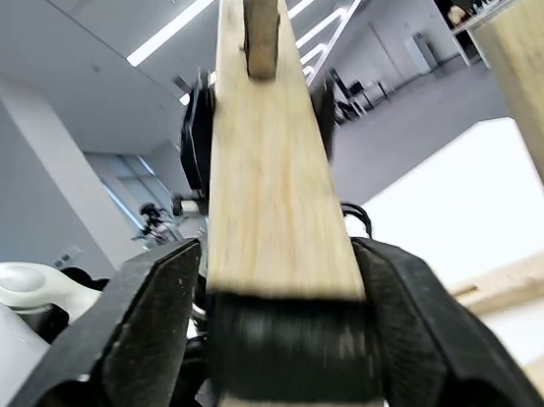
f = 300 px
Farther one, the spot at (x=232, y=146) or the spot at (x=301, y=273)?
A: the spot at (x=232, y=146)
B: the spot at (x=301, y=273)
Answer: A
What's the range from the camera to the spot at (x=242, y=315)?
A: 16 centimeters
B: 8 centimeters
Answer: B
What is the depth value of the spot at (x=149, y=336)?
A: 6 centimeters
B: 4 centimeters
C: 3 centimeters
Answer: A
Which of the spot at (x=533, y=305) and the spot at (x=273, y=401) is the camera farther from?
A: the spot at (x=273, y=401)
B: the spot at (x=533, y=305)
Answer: B
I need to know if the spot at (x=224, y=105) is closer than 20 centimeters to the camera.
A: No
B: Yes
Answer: B
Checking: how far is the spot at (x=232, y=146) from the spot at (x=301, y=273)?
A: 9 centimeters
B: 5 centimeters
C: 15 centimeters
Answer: B
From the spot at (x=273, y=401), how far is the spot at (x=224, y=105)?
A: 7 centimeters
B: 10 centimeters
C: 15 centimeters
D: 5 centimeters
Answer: B
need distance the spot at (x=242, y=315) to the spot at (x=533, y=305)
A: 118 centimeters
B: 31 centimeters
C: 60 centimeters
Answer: B
